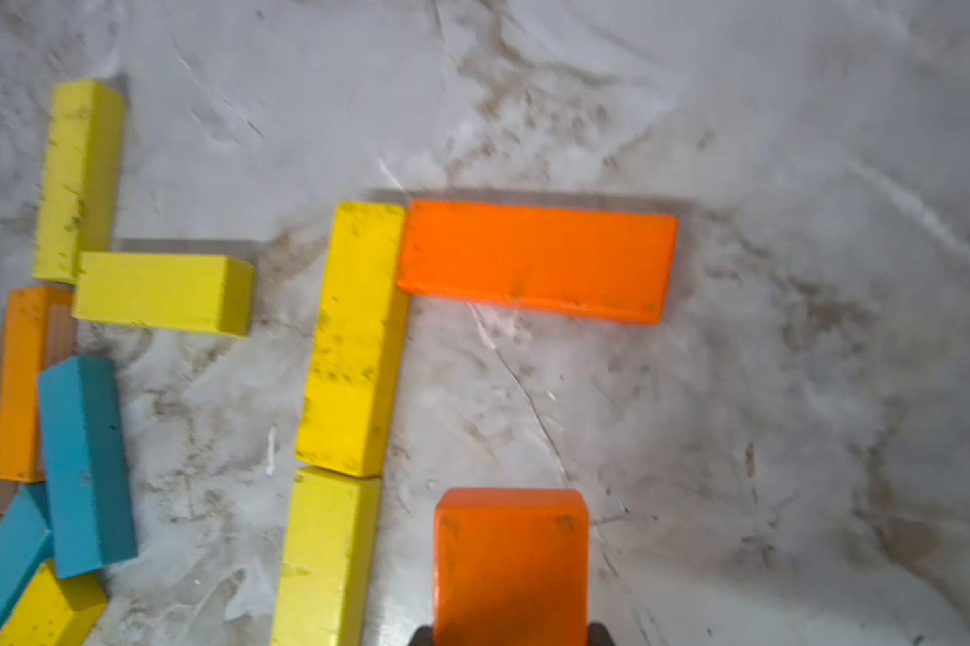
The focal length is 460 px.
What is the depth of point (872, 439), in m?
0.125
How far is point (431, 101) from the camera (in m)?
0.174
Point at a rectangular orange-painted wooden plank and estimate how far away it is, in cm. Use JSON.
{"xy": [40, 324], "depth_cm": 21.5}
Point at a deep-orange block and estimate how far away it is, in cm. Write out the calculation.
Location: (509, 535)
Opposite edges: (435, 644), (586, 645)
Apparent span = √((586 - 435)² + (645 - 644)²) = 151 px
Physical span ≈ 2.8 cm
Distance = focal length × physical span / apparent span = 460 × 2.8 / 151 = 8.5 cm
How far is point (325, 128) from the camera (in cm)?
18.9
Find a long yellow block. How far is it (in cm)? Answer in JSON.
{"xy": [57, 609], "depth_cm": 19.9}
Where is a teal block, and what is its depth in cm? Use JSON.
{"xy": [17, 550], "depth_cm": 20.9}
